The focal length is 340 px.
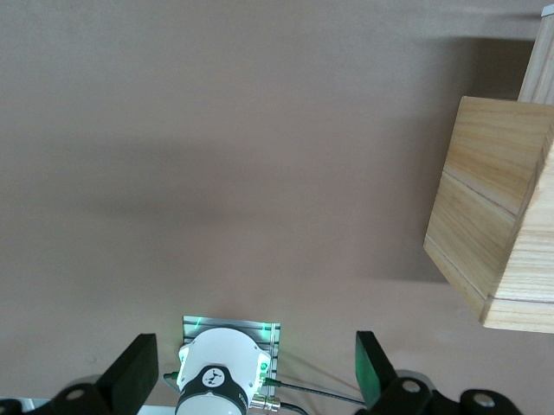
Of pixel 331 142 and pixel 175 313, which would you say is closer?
pixel 331 142

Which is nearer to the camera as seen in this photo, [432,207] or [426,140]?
[426,140]

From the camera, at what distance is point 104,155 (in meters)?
0.536

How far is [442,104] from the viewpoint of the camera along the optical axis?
492 millimetres

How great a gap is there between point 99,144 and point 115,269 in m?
0.229

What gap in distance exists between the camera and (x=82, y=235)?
59.1 cm

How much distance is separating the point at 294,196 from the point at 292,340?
298 millimetres

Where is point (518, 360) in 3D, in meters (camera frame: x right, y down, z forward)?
(0.474, 0.298, 0.662)

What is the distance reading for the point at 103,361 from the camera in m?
0.696

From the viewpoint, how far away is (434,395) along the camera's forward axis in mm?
100

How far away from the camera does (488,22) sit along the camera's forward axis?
452 millimetres

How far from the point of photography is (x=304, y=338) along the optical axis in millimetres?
657

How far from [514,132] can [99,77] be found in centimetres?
55.2

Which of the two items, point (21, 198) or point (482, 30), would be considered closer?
point (482, 30)

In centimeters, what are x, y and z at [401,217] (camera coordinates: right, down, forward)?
(20.3, 1.0, 56.0)

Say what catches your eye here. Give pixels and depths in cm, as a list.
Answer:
- cabinet (493, 225): 39.1 cm

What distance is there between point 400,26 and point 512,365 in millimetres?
671

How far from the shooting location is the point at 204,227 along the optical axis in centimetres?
57.7
